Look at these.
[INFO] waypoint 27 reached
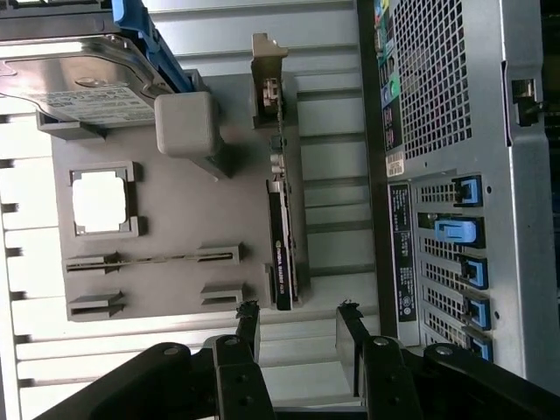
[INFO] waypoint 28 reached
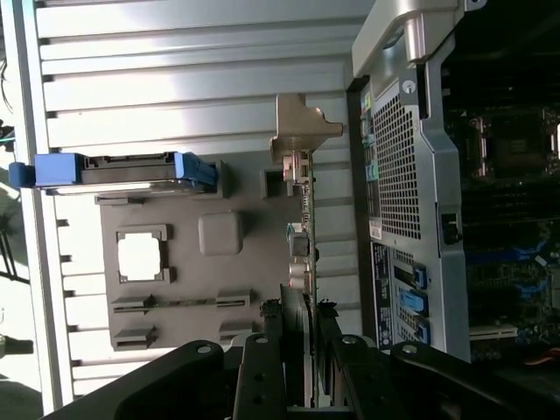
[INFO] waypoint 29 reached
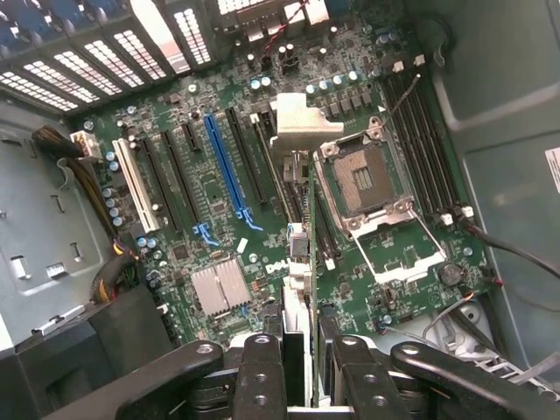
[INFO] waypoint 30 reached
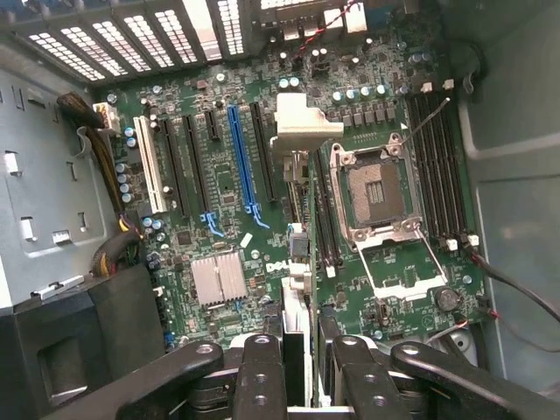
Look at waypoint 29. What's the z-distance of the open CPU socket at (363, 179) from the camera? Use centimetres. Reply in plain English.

The depth is 32.0 centimetres.

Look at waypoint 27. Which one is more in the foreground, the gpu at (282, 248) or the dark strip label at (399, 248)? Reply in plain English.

The closer one is the gpu.

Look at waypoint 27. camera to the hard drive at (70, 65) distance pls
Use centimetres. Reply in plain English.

It's about 17.1 centimetres away.

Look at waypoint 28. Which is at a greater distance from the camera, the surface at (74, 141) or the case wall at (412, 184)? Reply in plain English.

The surface at (74, 141) is further away.

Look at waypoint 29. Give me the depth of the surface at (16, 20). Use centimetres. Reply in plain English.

19.3 centimetres.

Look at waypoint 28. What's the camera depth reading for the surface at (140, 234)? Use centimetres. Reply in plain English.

Roughly 36.2 centimetres from the viewpoint.

